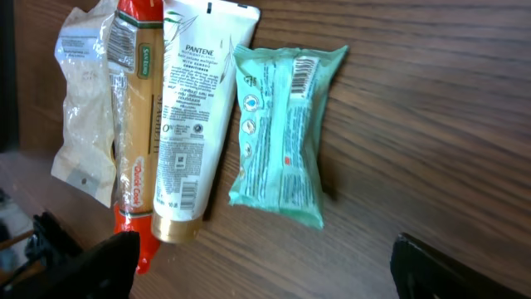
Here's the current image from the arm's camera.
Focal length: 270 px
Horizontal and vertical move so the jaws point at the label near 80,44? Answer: left: 209 millimetres and up: 53 millimetres
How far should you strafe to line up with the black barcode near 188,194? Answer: left: 66 millimetres
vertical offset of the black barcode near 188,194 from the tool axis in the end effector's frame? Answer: down: 65 millimetres
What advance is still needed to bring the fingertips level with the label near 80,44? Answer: 250 millimetres
